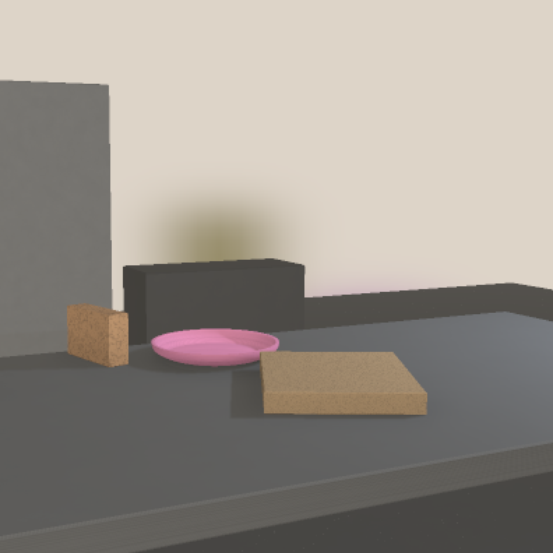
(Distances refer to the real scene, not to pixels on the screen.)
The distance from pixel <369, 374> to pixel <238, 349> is 251 mm.
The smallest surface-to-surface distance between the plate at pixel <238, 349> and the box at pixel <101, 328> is 33 mm.
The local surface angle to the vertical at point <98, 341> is 0°.
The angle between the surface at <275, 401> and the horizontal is 90°.
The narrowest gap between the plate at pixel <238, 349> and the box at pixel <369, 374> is 6 mm.
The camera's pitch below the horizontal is 7°.
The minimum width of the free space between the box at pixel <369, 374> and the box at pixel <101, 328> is 166 mm.
